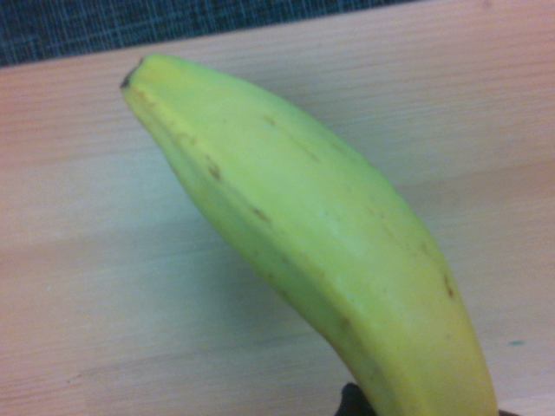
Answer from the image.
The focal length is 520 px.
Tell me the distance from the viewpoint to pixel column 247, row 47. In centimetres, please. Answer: 20.6 cm
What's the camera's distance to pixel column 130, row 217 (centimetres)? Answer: 21.1 cm
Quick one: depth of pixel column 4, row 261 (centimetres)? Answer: 21.4 cm
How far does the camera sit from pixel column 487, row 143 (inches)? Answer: 8.2 in
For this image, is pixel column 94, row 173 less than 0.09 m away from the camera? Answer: No
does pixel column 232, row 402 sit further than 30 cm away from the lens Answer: No
